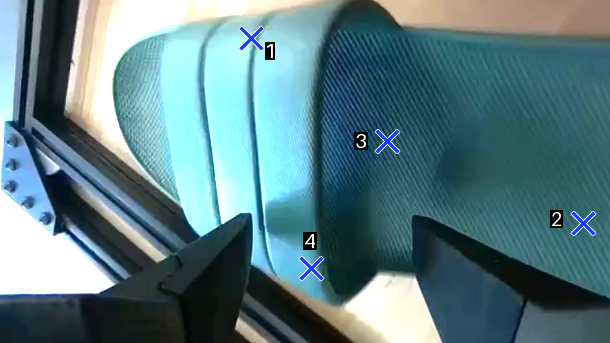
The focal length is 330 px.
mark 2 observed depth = 0.095 metres.
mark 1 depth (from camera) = 0.105 metres.
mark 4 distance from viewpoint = 0.118 metres.
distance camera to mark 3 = 0.109 metres.
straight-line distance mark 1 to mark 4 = 0.081 metres.
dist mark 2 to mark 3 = 0.062 metres.
